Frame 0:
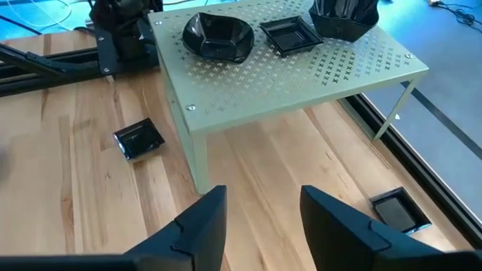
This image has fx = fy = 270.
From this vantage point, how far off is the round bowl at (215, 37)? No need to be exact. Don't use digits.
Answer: three hundred eighteen millimetres
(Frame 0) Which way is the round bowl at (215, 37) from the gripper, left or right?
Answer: left
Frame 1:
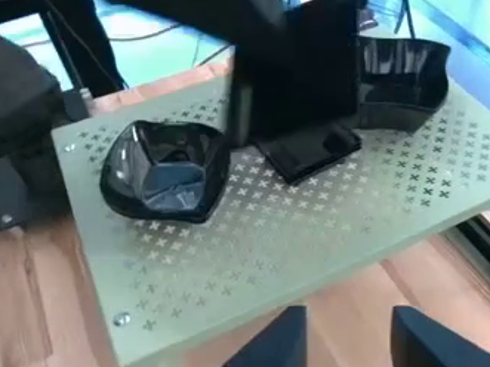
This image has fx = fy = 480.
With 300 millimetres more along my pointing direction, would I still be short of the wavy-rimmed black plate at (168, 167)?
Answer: no
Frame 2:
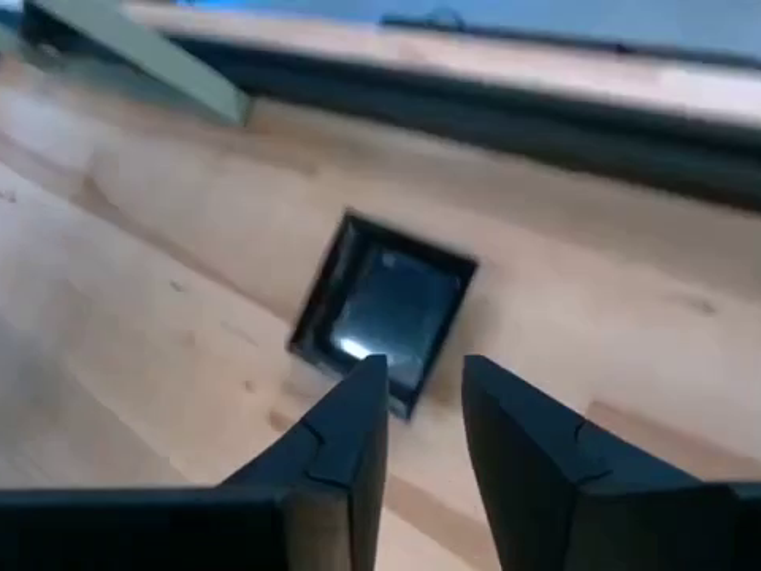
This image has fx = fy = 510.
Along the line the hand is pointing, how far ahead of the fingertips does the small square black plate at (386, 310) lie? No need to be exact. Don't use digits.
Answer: ninety millimetres
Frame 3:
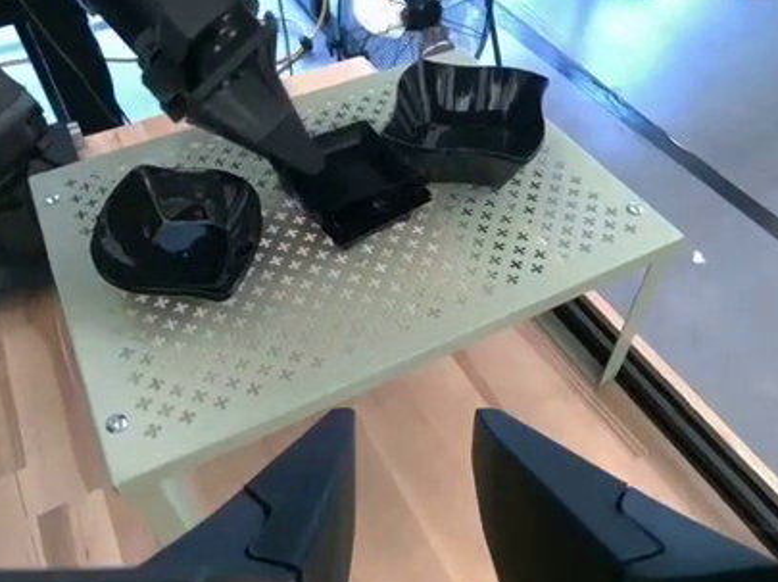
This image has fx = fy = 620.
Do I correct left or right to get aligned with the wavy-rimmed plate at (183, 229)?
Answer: left
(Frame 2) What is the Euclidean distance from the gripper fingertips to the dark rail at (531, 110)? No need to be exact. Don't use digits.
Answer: one hundred seventeen millimetres
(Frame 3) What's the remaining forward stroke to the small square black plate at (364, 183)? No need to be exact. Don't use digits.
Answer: two hundred fifty-nine millimetres
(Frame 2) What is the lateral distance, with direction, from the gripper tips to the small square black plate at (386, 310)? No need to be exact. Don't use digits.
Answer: ten millimetres to the left
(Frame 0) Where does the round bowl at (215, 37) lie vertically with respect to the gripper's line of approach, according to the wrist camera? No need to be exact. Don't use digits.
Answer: sixty-eight millimetres up
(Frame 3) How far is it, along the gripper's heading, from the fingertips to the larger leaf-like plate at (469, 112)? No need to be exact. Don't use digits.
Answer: three hundred eight millimetres
